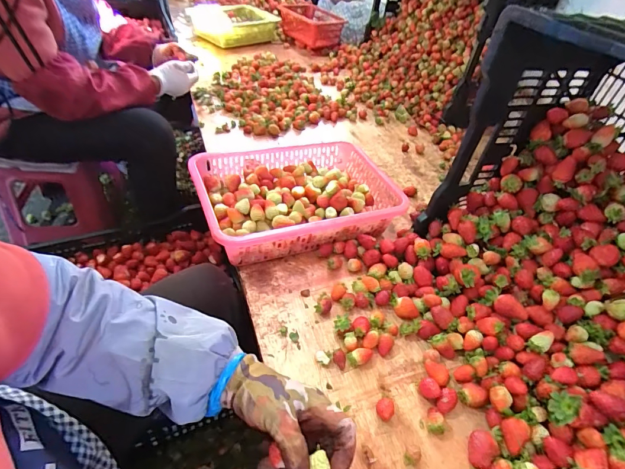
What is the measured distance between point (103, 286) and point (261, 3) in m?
1.58

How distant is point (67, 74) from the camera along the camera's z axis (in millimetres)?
666

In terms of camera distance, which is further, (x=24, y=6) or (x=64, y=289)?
(x=24, y=6)

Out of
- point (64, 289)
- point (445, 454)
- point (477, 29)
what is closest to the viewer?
point (64, 289)

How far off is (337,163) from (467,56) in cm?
60.3

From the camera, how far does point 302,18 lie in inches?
57.78

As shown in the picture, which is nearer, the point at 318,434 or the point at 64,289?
the point at 64,289

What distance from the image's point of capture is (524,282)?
53.9cm

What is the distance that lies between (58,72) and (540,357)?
0.90 meters

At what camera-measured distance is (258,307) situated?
0.55m

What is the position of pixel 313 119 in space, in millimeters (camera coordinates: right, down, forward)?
(4, -324, 1024)

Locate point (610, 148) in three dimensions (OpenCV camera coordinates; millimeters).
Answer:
(445, -128, 541)

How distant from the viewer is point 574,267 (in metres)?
0.51

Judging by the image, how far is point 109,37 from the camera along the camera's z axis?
894mm

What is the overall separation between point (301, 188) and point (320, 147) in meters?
0.15

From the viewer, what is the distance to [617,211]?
50.6cm

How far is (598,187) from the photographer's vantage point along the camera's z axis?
0.52 meters

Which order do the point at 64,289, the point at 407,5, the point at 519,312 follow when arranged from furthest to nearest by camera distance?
the point at 407,5, the point at 519,312, the point at 64,289

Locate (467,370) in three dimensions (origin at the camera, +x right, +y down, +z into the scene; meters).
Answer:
(0.213, 0.187, 0.499)

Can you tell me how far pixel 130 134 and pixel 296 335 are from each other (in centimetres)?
55.4

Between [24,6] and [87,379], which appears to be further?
[24,6]

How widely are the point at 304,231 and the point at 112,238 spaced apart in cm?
54.4

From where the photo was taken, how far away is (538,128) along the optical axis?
0.56m
